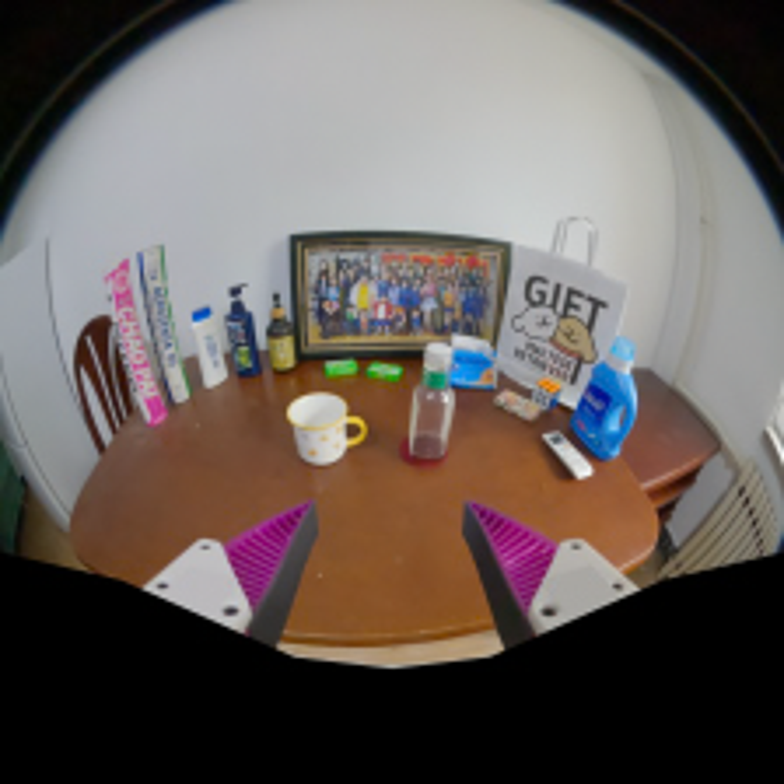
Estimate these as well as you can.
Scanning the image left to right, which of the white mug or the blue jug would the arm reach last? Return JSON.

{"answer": "the blue jug"}

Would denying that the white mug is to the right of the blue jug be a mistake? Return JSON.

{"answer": "no"}

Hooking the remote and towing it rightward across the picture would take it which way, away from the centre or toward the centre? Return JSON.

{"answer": "away from the centre"}

